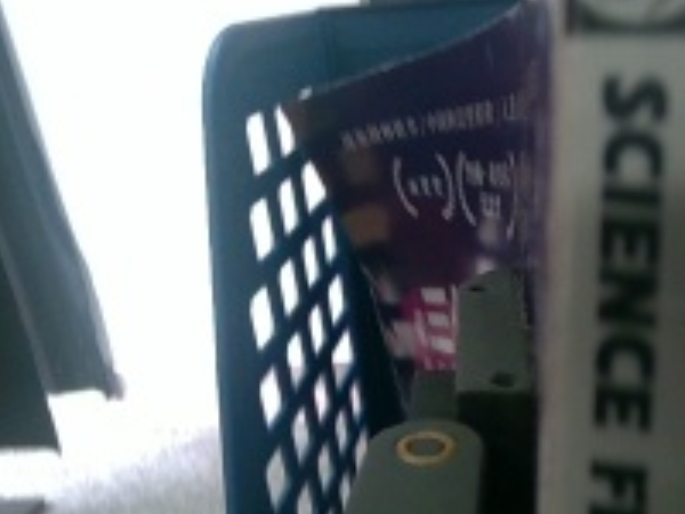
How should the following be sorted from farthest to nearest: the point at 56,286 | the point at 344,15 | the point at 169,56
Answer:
the point at 56,286 > the point at 169,56 > the point at 344,15

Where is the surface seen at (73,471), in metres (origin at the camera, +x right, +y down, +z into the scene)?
(-0.542, 0.445, 1.654)

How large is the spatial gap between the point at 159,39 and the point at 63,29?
0.199 m

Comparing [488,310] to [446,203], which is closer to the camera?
[488,310]

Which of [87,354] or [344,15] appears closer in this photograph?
[344,15]

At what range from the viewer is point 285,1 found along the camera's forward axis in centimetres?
156.1

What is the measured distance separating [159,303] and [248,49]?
173.7cm

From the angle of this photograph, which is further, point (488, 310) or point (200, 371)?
point (200, 371)

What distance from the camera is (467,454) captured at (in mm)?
71

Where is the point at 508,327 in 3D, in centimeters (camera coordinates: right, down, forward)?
(2.1, 0.9, 9.2)

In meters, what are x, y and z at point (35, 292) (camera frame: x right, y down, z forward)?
(-0.659, 0.083, 1.798)

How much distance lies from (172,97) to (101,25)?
0.193m

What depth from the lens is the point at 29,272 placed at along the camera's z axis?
177.6 cm

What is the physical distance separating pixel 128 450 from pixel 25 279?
0.437 metres

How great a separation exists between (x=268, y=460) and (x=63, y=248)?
68.33 inches

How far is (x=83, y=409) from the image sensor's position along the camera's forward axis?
190.4 centimetres

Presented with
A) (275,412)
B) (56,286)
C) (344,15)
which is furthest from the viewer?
(56,286)

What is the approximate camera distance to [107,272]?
185.7cm

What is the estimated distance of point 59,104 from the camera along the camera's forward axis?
1.735 meters

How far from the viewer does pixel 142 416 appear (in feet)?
5.978

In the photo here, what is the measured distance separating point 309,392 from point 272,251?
0.042 metres

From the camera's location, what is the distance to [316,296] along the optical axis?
0.212 meters

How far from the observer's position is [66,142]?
1763 millimetres
